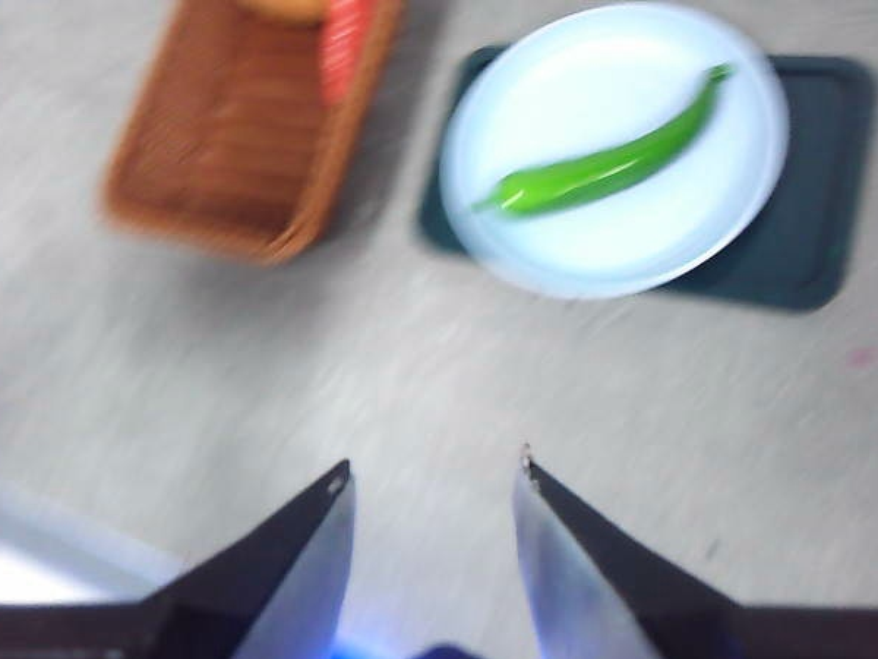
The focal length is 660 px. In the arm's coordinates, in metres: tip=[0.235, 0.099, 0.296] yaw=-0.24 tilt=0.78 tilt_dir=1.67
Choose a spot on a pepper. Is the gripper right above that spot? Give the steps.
Pepper: pixel (543, 189)
Spot straight below the gripper: (587, 565)
Gap right in the image ≈ -0.007 m
Gap up in the image ≈ 0.218 m
Image right, in the arm's axes = (cos(yaw), sin(yaw)) = (cos(-0.24), sin(-0.24)) = (0.971, -0.238)
Image up, in the arm's axes = (-sin(yaw), cos(yaw)) = (0.238, 0.971)
Move = gap right * image right + gap up * image up = -0.007 * (0.971, -0.238) + 0.218 * (0.238, 0.971) = (0.045, 0.213) m
Target = tip + move = (0.235, 0.099) + (0.045, 0.213) = (0.280, 0.312) m
Distance to move = sqrt(0.045^2 + 0.213^2) = 0.218 m
Lined up (within 0.02 m)? 0.218 >= 0.02, so no
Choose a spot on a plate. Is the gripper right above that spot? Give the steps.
Plate: pixel (605, 73)
Spot straight below the gripper: (587, 565)
Gap right in the image ≈ 0.036 m
Gap up in the image ≈ 0.312 m
Image right, in the arm's axes = (cos(yaw), sin(yaw)) = (cos(-0.24), sin(-0.24)) = (0.971, -0.238)
Image up, in the arm's axes = (-sin(yaw), cos(yaw)) = (0.238, 0.971)
Move = gap right * image right + gap up * image up = 0.036 * (0.971, -0.238) + 0.312 * (0.238, 0.971) = (0.109, 0.294) m
Target = tip + move = (0.235, 0.099) + (0.109, 0.294) = (0.344, 0.393) m
Distance to move = sqrt(0.109^2 + 0.294^2) = 0.314 m
Lined up (within 0.02 m)? 0.314 >= 0.02, so no
